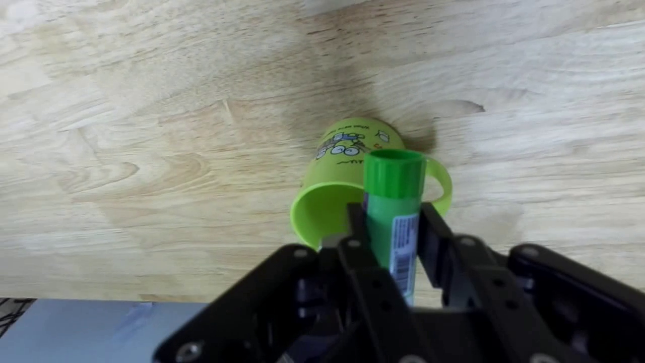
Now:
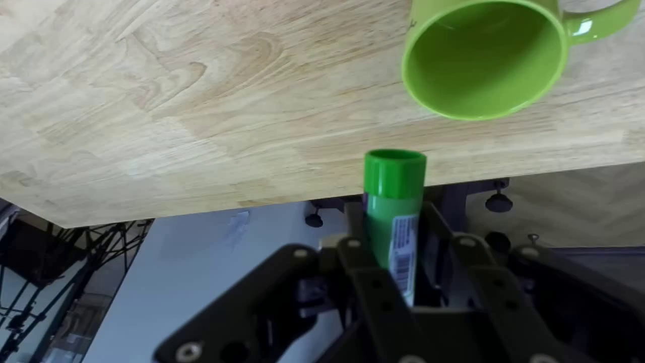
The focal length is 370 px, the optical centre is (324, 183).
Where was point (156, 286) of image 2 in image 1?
out of view
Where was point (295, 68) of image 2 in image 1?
[218, 186]
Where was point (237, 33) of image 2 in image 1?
[173, 149]
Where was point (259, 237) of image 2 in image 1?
[158, 333]
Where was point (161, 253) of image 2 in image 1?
[34, 339]
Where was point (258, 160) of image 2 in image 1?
[169, 257]
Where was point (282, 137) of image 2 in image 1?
[196, 240]
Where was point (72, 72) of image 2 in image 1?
[3, 145]
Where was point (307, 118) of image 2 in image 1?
[222, 227]
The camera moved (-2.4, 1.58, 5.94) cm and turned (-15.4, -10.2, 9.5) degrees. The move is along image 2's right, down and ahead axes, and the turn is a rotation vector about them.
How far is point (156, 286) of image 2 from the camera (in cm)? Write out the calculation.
Same point in image 1: out of view, so can't triangulate
Depth ≈ 179.5 cm
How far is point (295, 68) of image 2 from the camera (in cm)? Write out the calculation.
Same point in image 1: (218, 186)
Lens distortion: small
Corrected for the turn = (218, 186) rotated by (15.4, 10.2, -9.5) degrees = (278, 98)
Parallax in y = 98 - 68 = 30 px
Pixels from centre = 98 - 183 = -85 px
Depth = (focal length · move down - pixels from centre · move ahead) / parallax = (370 · 1.58 - (-85) · 5.94) / 30 = (584.6 - (-504.9)) / 30 = 1089.5 / 30 = 36.3 cm
